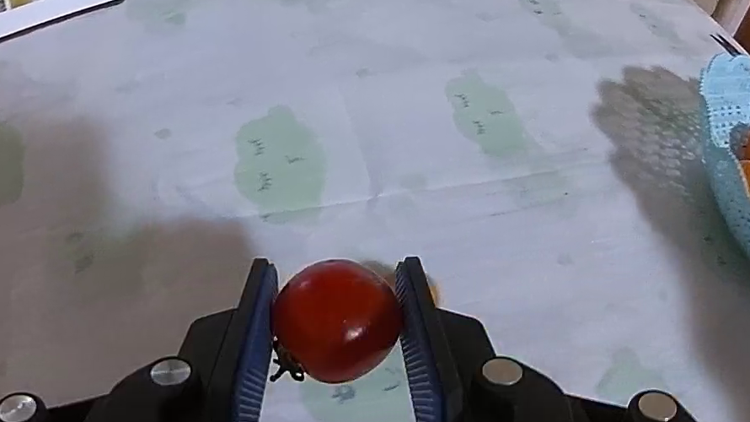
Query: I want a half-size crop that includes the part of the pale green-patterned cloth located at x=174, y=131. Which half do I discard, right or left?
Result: right
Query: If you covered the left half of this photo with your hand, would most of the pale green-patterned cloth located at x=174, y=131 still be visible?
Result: no
